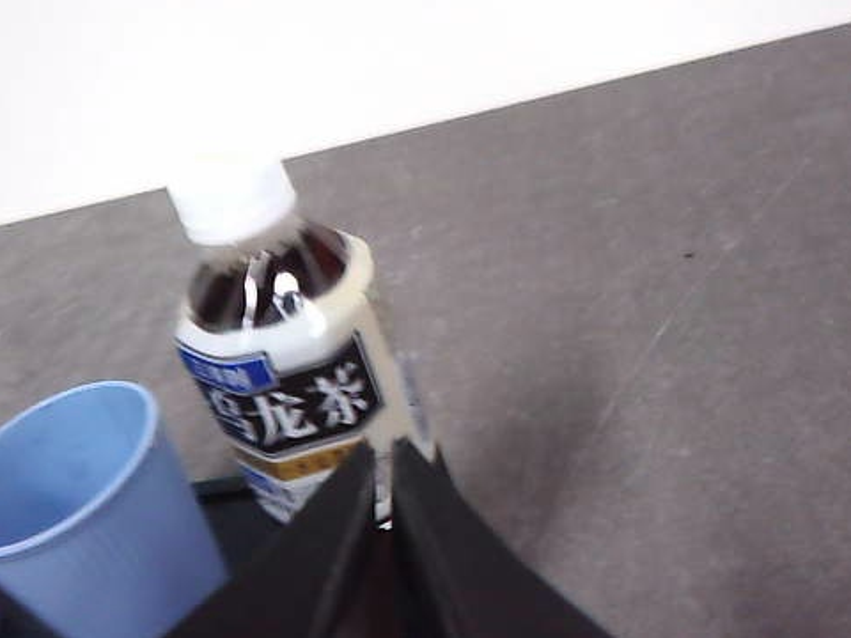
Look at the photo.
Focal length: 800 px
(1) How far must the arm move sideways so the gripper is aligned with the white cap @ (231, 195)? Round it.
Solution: left by 4 centimeters
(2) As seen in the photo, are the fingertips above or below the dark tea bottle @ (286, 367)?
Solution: below
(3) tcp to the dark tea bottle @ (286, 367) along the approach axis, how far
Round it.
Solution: approx. 8 centimeters
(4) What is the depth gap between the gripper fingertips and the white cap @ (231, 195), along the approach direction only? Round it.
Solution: approx. 9 centimeters
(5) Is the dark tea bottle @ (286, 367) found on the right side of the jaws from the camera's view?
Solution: no
